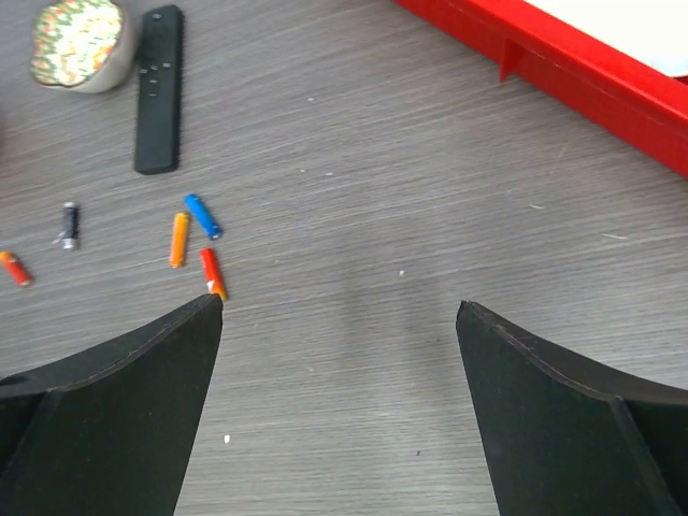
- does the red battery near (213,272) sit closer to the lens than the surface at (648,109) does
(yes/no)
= no
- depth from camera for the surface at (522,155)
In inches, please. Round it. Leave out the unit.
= 11
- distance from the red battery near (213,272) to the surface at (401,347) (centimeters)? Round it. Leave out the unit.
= 15
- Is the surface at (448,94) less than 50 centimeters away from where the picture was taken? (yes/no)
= yes
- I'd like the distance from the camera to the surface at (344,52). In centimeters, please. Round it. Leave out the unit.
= 32
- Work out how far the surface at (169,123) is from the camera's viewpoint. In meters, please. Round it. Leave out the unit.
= 0.35
